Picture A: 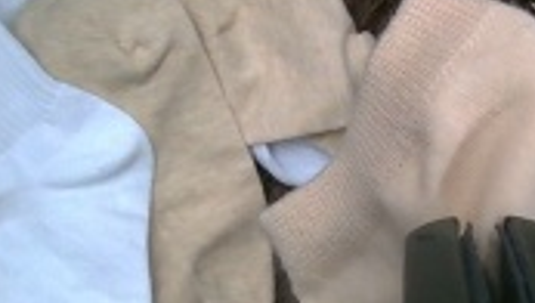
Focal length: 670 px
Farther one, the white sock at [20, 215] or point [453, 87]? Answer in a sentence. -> Between the white sock at [20, 215] and point [453, 87], the more distant from the lens is the white sock at [20, 215].
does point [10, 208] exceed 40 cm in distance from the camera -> no
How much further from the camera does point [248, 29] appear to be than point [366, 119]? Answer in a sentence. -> How much farther point [248, 29] is than point [366, 119] from the camera: 16.8 cm.
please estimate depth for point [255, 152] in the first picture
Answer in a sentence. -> The camera sees point [255, 152] in the first picture at a depth of 30.5 cm.
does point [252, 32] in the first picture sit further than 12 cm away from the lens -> yes
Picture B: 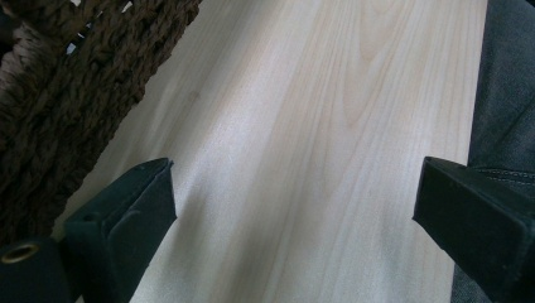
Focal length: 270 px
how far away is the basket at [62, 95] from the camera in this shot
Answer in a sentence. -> In camera coordinates, the basket at [62, 95] has a depth of 8.9 cm.
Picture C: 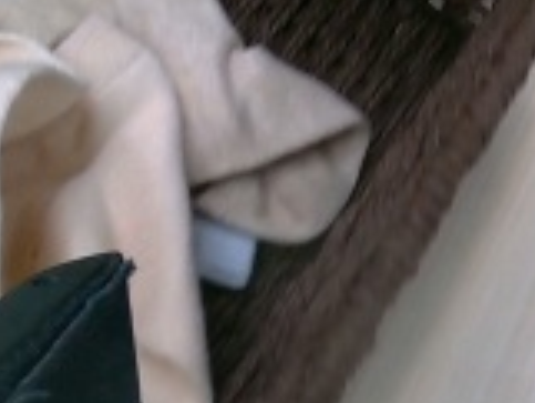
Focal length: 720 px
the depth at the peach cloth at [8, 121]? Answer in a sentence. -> The distance from the camera to the peach cloth at [8, 121] is 16.2 cm.
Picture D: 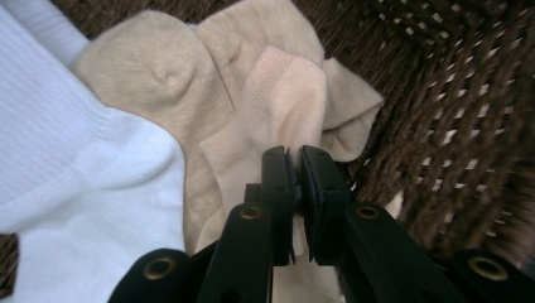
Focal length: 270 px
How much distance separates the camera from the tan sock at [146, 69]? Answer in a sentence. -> The depth at the tan sock at [146, 69] is 13.3 cm.
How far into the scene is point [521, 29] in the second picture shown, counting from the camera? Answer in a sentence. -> Point [521, 29] in the second picture shown sits 25.7 cm from the camera.
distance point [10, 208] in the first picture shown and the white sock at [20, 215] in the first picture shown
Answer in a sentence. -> A string stretched from point [10, 208] in the first picture shown to the white sock at [20, 215] in the first picture shown would measure 0.4 cm.
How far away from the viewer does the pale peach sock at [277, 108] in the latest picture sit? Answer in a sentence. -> The pale peach sock at [277, 108] in the latest picture appears at a camera distance of 12.9 cm.
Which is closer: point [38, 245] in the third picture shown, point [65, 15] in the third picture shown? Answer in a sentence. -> From the camera's viewpoint, the closer of point [38, 245] in the third picture shown and point [65, 15] in the third picture shown is point [38, 245] in the third picture shown.
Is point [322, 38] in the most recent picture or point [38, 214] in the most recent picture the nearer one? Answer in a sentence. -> Point [322, 38] in the most recent picture and point [38, 214] in the most recent picture differ in depth, and the closer of them is point [38, 214] in the most recent picture.
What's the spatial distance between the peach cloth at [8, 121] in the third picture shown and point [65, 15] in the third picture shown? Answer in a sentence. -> The actual distance between the peach cloth at [8, 121] in the third picture shown and point [65, 15] in the third picture shown is close to 8.5 cm.
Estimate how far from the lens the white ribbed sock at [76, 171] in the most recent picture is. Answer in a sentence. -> By my estimate, the white ribbed sock at [76, 171] in the most recent picture is 13.1 cm from the camera.
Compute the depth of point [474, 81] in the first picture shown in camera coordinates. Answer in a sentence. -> The distance between the lens and point [474, 81] in the first picture shown is 12.3 cm.
